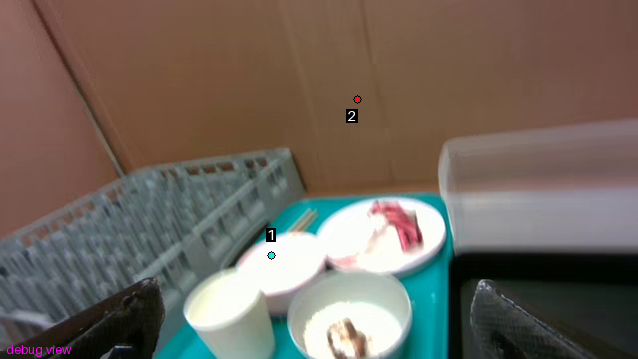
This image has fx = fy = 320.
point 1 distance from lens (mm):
464
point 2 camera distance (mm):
611
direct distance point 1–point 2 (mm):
331
